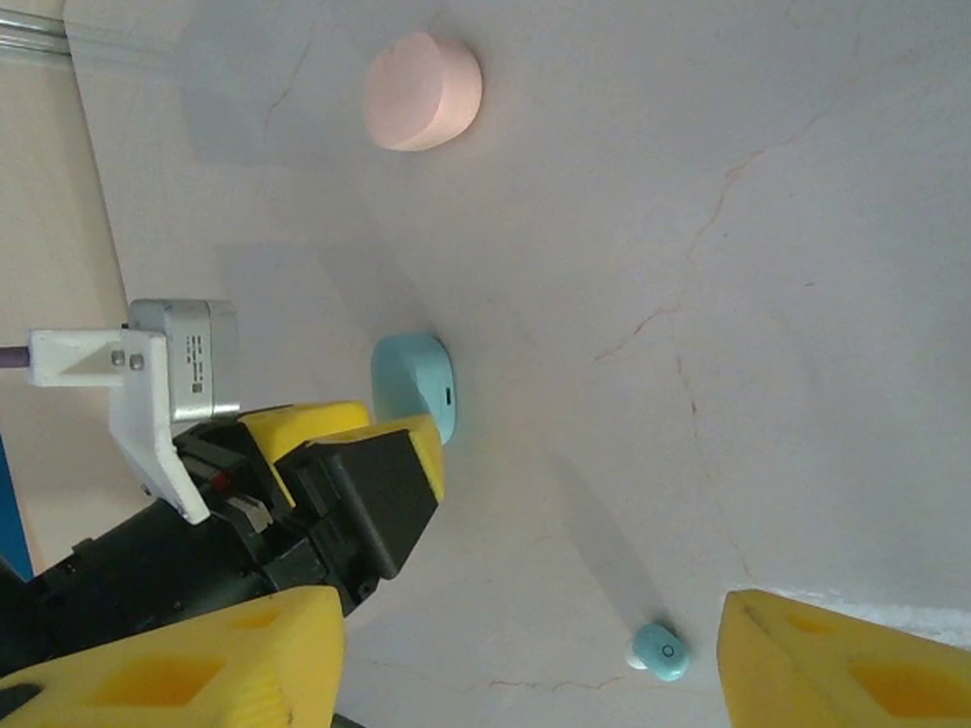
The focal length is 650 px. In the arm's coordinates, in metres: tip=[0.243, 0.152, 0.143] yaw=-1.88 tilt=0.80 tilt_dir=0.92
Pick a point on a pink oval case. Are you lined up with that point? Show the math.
Pink oval case: at (423, 94)
Going straight down, the gripper lands at: (847, 436)
Error right in the image: about -0.162 m
Error up in the image: about 0.110 m
Image right, in the arm's axes = (cos(yaw), sin(yaw)) = (cos(-1.88), sin(-1.88)) = (-0.304, -0.953)
Image up, in the arm's axes = (-sin(yaw), cos(yaw)) = (0.953, -0.304)
Move = error right * image right + error up * image up = -0.162 * (-0.304, -0.953) + 0.110 * (0.953, -0.304) = (0.154, 0.121) m
Target = tip + move = (0.243, 0.152) + (0.154, 0.121) = (0.397, 0.273) m
Distance to move = sqrt(0.154^2 + 0.121^2) = 0.196 m
Lined up (within 0.02 m)? 0.196 >= 0.02, so no
